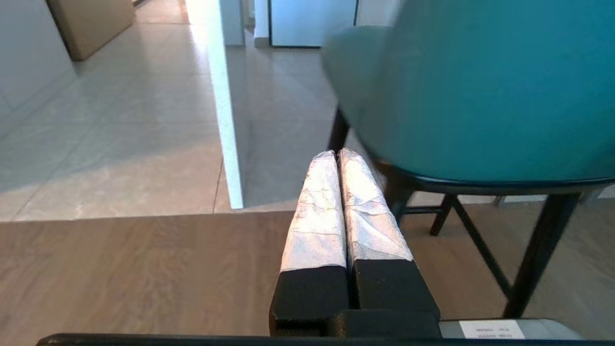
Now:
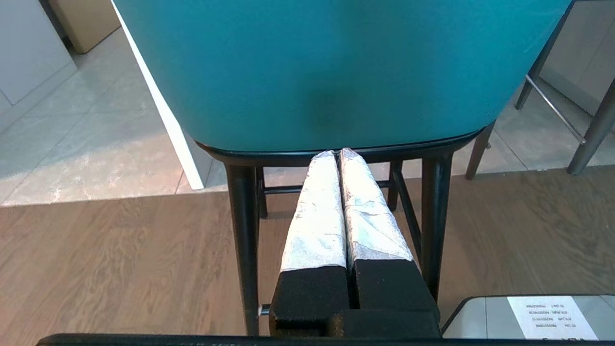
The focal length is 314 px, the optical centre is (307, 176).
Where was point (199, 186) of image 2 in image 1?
[238, 205]
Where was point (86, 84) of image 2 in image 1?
[90, 92]
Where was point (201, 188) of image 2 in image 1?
[240, 207]
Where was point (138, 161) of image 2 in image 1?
[165, 177]
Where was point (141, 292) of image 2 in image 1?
[197, 319]
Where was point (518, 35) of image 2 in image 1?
out of view
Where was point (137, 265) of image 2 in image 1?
[187, 289]
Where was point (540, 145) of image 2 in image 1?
hidden
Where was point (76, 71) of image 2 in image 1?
[76, 79]
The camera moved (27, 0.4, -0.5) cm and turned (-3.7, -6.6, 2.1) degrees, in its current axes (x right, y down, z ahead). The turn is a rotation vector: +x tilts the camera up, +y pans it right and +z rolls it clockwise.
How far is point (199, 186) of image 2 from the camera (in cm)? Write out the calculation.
In image 1: (238, 205)
Lens distortion: small
With the camera's turn undone = (238, 205) rotated by (3.7, 6.6, -2.1) degrees = (276, 186)
Disparity in x = 276 - 199 = 77 px
Pixels from centre = 276 - 307 = -31 px
Depth = (focal length · move right - pixels from centre · move ahead) / disparity = (314 · 27 - (-31) · (-0.5)) / 77 = (8478 - 15.5) / 77 = 8462.5 / 77 = 109.9 cm
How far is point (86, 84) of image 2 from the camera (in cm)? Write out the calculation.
In image 1: (90, 92)
Lens distortion: small
With the camera's turn undone = (90, 92) rotated by (3.7, 6.6, -2.1) degrees = (133, 84)
Disparity in x = 133 - 86 = 47 px
Pixels from centre = 133 - 307 = -174 px
Depth = (focal length · move right - pixels from centre · move ahead) / disparity = (314 · 27 - (-174) · (-0.5)) / 47 = (8478 - 87) / 47 = 8391 / 47 = 178.5 cm
